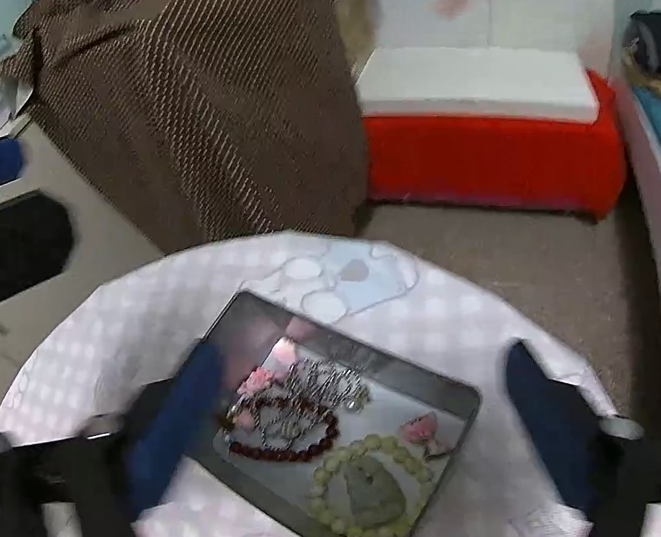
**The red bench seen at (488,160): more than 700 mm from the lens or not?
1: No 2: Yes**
2

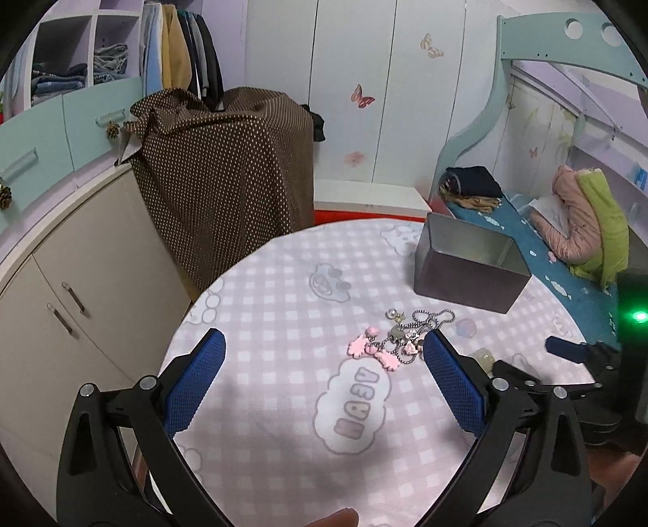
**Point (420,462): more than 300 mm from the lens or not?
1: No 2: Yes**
1

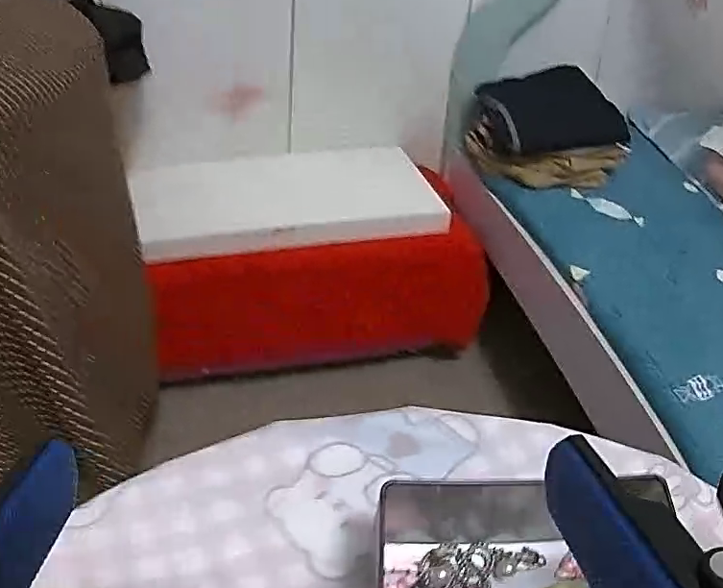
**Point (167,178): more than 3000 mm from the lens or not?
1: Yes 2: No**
2

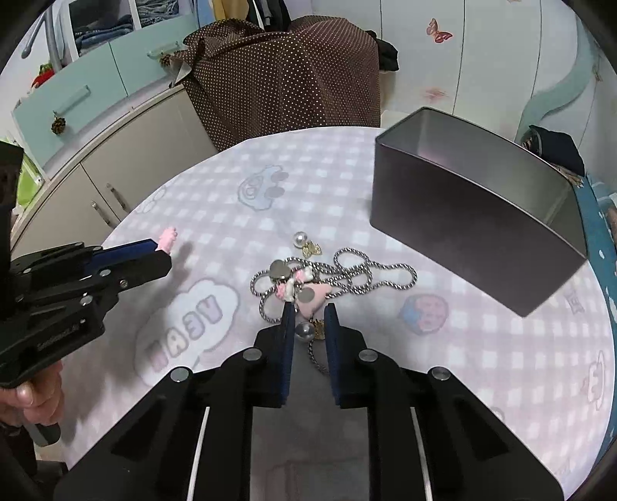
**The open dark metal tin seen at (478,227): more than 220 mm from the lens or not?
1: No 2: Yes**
1

